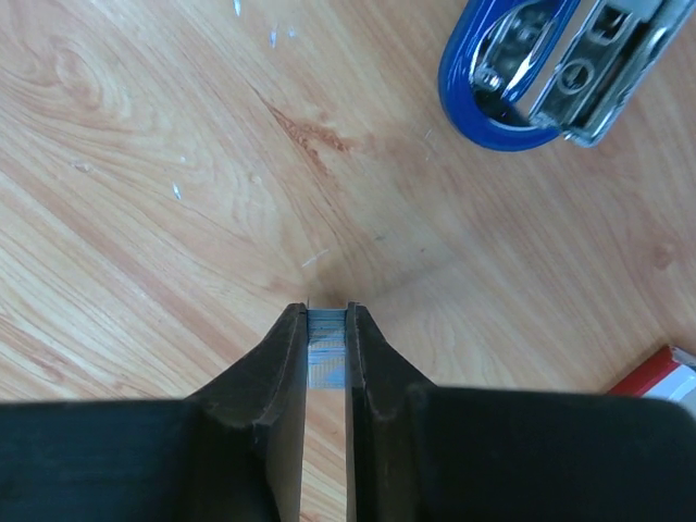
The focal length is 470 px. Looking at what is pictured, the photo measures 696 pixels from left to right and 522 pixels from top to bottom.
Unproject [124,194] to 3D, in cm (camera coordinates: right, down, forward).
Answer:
(-6.7, -2.0, 13.6)

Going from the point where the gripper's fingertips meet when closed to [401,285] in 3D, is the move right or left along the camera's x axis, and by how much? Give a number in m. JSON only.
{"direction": "right", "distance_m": 0.031}

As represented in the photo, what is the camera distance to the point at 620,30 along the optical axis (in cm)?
8.5

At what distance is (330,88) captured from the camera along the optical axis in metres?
0.119

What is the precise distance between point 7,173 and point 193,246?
5.8cm

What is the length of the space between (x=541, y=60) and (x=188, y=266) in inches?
4.53

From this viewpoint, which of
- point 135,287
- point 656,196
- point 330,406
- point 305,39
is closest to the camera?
point 305,39

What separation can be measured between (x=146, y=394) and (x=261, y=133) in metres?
0.123

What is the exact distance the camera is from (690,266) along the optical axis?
0.149 m

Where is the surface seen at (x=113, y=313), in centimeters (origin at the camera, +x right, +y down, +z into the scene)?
(-8.4, 1.9, 16.3)

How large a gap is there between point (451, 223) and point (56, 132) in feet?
0.382

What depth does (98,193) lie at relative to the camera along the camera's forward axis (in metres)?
0.136

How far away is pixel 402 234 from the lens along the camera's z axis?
14.3 cm

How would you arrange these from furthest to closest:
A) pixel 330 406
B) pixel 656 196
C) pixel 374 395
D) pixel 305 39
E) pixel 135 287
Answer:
pixel 330 406
pixel 135 287
pixel 656 196
pixel 305 39
pixel 374 395

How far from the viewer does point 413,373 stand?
8.9cm

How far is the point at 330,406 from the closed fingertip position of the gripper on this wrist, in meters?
0.058

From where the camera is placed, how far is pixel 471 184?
0.438ft

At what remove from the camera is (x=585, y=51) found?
0.086 metres

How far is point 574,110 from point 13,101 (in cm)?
13.8

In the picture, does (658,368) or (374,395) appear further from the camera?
(658,368)

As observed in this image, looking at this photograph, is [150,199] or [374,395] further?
[150,199]

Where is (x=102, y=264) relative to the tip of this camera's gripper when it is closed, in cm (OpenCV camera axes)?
(-6.8, -1.6, 0.2)

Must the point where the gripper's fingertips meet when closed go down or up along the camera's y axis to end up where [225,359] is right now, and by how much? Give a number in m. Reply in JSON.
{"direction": "down", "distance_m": 0.020}

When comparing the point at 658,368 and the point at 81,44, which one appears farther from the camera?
the point at 658,368

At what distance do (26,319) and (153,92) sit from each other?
105 mm

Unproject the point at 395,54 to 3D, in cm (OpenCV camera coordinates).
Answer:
(1.1, -5.1, 11.5)

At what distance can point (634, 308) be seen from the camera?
0.158m
